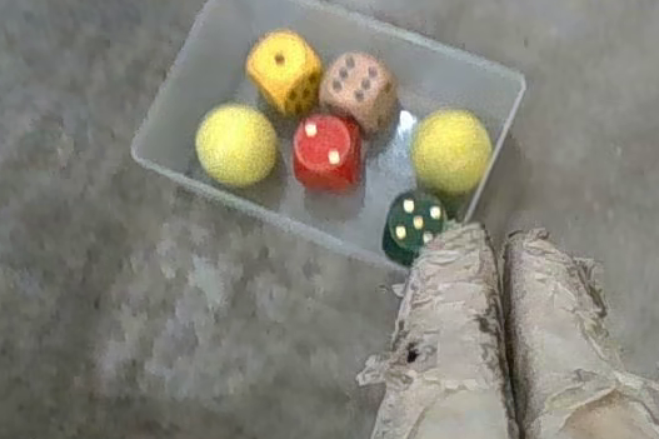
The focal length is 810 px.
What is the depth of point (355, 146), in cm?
64.0
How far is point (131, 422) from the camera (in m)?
0.65
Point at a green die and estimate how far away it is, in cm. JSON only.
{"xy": [413, 222], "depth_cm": 61.6}
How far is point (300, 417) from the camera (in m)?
0.64
